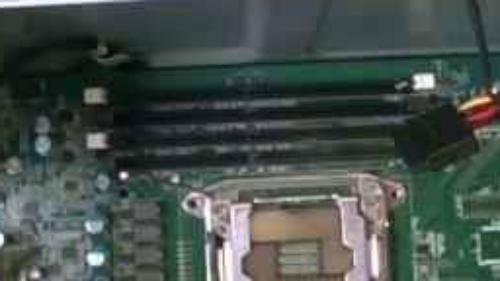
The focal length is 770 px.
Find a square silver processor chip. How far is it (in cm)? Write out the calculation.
Location: (295, 244)
Edges: (207, 263), (387, 257)
Size in pixels = sqrt((387 - 207)^2 + (263 - 257)^2) = 180 px
True size ≈ 8.3 cm
Distance = focal length * true size / size in pixels = 770 * 8.3 / 180 = 35.5 cm
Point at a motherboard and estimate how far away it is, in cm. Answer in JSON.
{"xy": [225, 280], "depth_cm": 35.5}
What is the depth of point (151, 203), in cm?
35.4
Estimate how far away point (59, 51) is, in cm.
32.2
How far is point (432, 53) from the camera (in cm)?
35.6
